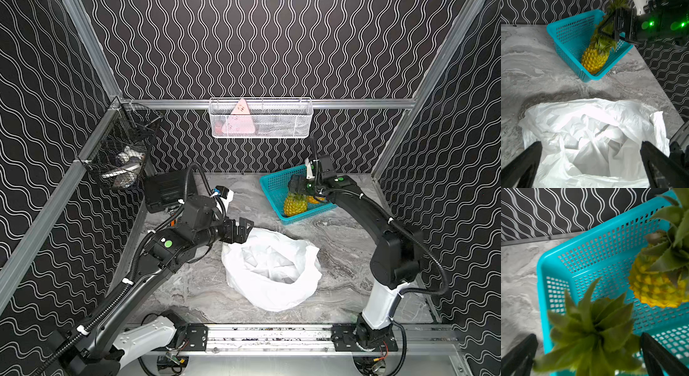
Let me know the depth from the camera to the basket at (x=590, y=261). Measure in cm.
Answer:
The z-distance from the camera to the basket at (x=590, y=261) is 29.6 cm.
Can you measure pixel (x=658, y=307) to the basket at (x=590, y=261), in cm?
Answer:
Going straight from pixel (x=658, y=307) to the basket at (x=590, y=261) covers 20.0 cm.
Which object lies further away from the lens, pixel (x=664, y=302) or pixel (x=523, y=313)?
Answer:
In this photo, of pixel (x=664, y=302) and pixel (x=523, y=313), the more distant one is pixel (x=523, y=313).
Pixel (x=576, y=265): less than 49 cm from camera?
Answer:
Yes.
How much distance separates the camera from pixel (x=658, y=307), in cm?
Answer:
The depth of pixel (x=658, y=307) is 25.7 cm.
